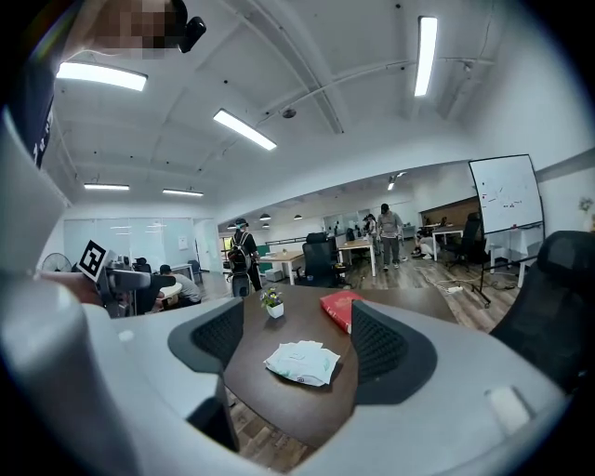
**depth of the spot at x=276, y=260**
276.0 centimeters

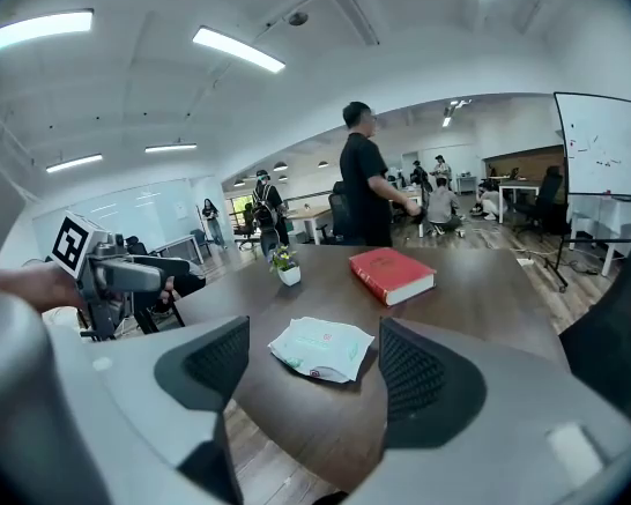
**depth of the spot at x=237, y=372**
7.4 centimeters

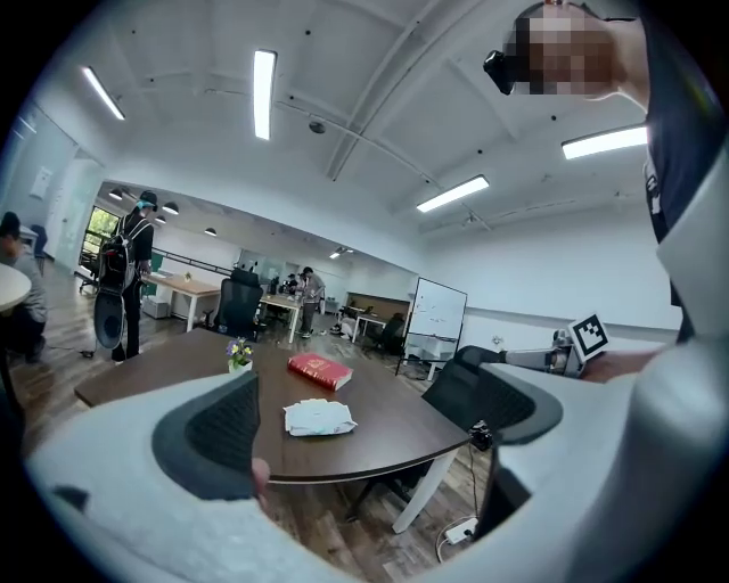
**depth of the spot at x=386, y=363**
334.1 centimeters

